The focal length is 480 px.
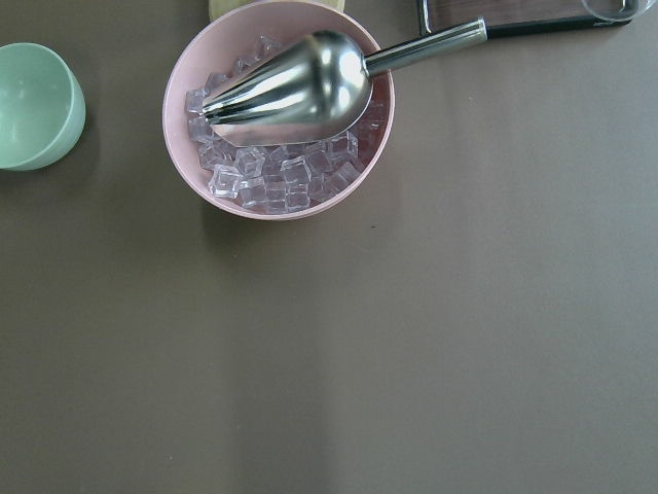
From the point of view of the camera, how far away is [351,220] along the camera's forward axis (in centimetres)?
47.2

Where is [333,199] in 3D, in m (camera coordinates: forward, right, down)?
(0.378, 0.003, -0.037)

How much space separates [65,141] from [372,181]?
31.2 centimetres

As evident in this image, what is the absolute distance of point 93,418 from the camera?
1.536 ft

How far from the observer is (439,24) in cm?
48.6

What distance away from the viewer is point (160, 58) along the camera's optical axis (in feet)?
1.730

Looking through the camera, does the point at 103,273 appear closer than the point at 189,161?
No

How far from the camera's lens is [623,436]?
1.354 ft

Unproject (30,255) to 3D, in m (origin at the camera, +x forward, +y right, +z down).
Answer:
(0.505, -0.319, 0.011)

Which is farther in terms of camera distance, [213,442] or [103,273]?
[103,273]

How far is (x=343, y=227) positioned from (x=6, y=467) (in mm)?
412

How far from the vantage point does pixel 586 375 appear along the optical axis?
42.4 cm

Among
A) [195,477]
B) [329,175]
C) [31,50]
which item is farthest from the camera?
[31,50]

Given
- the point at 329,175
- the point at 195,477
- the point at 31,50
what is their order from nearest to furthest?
the point at 329,175 < the point at 195,477 < the point at 31,50

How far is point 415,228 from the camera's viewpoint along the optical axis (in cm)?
46.3

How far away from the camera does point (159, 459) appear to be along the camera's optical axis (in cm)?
45.4

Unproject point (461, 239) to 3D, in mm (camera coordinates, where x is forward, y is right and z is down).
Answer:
(456, 126, -6)

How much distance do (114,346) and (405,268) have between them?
301 millimetres

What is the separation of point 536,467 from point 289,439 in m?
0.221

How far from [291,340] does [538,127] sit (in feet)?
1.044

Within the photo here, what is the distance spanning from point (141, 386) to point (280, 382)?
13.9 cm

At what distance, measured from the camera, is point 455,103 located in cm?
47.9

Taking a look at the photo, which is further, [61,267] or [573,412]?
[61,267]
